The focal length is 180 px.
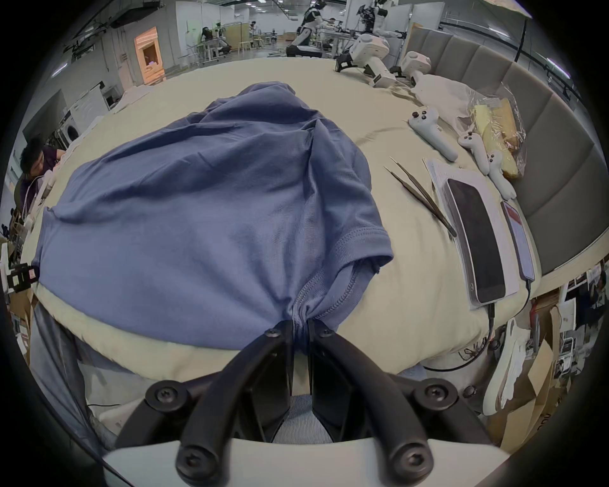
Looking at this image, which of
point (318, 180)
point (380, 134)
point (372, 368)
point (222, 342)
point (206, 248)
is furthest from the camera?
point (380, 134)

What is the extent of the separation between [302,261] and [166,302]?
0.111 meters

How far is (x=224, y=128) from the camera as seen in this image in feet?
0.578

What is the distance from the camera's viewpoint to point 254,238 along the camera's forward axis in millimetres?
132

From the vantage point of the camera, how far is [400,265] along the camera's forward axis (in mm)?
140

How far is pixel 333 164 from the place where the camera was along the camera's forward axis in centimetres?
13.7

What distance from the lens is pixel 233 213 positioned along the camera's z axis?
141 millimetres

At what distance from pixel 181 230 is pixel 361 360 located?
0.156 meters

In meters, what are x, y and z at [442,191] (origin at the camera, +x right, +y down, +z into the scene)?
(0.182, -0.069, 0.186)

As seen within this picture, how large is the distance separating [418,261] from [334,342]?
0.382 feet

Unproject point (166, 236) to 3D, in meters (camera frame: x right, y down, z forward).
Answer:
(-0.121, -0.007, 0.127)

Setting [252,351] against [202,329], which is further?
[202,329]

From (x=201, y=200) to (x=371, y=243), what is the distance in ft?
0.475

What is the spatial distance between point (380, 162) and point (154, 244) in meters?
0.259

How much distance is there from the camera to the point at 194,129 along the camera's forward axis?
0.556ft

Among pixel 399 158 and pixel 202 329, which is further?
pixel 399 158

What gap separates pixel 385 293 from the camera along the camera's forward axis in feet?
0.429

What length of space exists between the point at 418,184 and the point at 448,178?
0.178ft

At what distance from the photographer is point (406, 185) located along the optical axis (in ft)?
0.603

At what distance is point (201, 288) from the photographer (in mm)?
116

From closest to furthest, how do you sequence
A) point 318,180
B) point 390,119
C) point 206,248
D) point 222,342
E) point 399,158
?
point 222,342
point 206,248
point 318,180
point 399,158
point 390,119

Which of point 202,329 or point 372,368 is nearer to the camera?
point 372,368

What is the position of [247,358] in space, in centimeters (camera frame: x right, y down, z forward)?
(-2.4, 4.8, 6.4)
